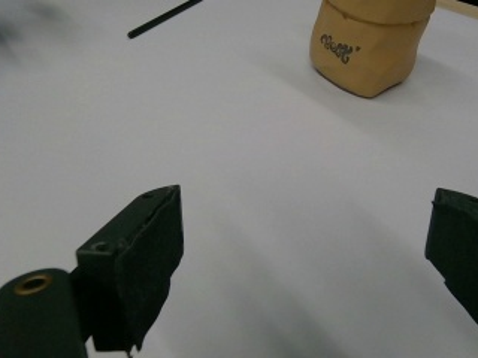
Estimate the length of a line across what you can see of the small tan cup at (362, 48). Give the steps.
Physical span ≈ 7.8 cm
Endpoints: (311, 48), (416, 48)
Span in pixels = 416 - 311 = 105 px
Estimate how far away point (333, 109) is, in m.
0.241
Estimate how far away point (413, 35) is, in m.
0.222
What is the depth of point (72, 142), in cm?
22.3
